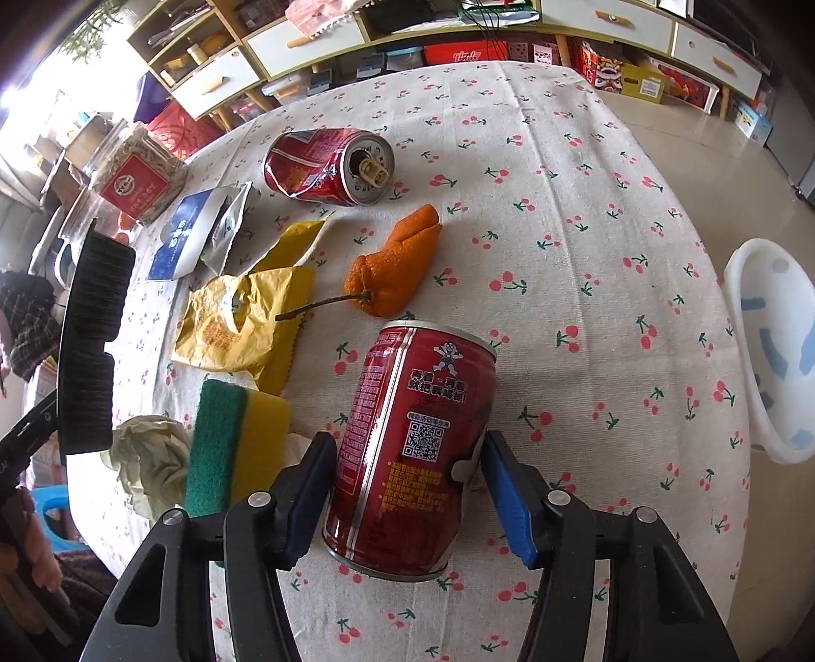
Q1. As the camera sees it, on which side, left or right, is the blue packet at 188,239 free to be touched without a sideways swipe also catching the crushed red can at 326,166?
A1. left

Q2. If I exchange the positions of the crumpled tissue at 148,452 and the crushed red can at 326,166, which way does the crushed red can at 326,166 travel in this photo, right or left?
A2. left

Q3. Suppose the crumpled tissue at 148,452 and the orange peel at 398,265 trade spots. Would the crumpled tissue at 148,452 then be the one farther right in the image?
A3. yes

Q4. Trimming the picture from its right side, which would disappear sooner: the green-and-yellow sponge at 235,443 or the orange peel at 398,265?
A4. the orange peel

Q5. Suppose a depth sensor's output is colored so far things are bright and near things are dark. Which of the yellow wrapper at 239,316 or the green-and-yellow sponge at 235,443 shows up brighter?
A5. the yellow wrapper

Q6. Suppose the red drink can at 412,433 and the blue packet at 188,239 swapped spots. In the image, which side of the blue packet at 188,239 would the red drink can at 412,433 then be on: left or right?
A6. left

